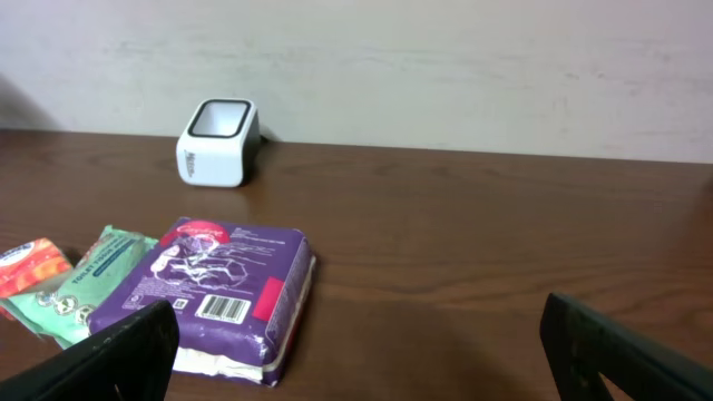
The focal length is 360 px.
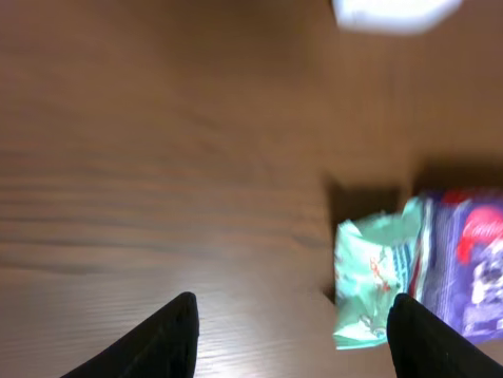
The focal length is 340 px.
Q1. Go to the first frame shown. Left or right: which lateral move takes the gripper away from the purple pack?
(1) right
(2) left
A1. (1) right

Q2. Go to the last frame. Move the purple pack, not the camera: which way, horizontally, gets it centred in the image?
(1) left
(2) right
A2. (1) left

